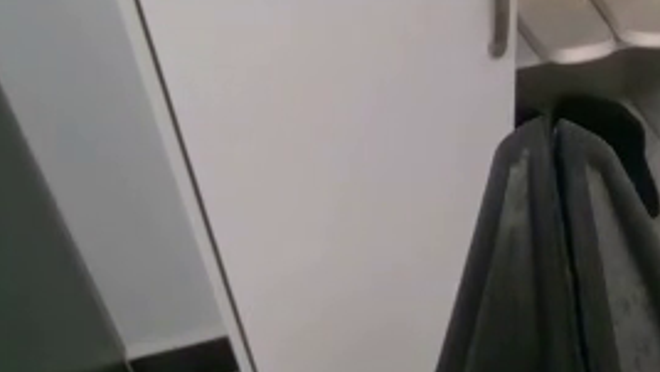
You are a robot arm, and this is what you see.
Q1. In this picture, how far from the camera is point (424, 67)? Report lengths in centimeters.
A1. 57.4 centimeters

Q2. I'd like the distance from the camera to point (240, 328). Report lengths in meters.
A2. 0.708 meters

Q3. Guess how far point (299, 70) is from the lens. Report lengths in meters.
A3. 0.561 meters

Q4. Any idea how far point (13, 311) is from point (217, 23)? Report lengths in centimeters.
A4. 36.4 centimeters

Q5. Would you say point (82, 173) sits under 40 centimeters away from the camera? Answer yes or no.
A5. no

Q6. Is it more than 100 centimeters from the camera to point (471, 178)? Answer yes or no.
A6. no

